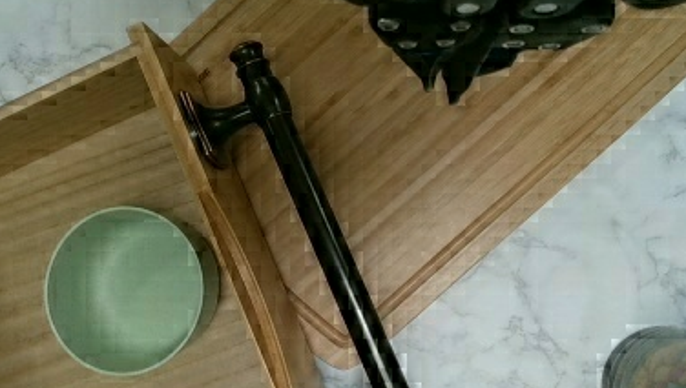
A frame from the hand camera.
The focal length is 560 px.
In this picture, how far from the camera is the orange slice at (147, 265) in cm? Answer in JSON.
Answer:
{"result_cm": null}
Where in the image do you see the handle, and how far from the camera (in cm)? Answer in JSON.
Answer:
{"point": [314, 212], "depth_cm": 36.5}
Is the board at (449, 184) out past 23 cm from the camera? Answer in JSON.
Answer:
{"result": true}
